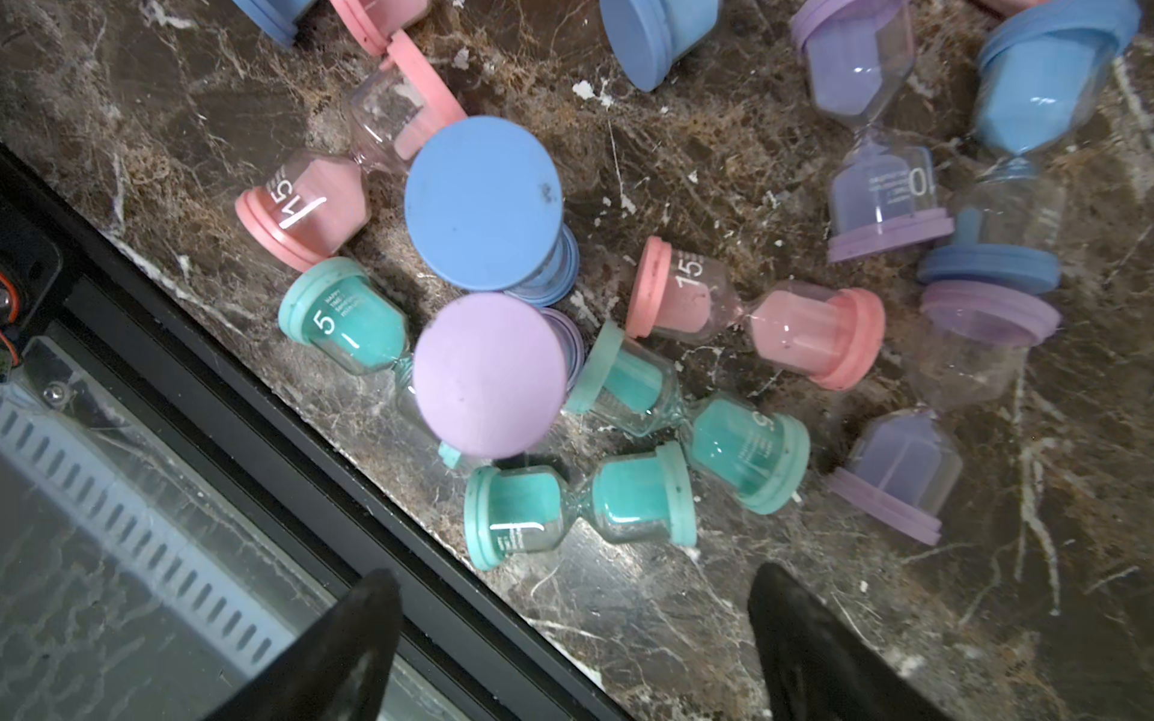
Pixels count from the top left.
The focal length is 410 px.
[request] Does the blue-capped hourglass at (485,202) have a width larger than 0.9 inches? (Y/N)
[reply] Y.
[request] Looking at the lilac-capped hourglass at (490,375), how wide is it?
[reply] 1.7 inches.
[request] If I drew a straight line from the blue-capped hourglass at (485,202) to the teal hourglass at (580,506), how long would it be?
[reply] 5.2 inches.
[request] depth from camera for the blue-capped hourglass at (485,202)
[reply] 4.2 inches.
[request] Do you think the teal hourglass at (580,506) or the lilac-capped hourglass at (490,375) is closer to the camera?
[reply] The lilac-capped hourglass.
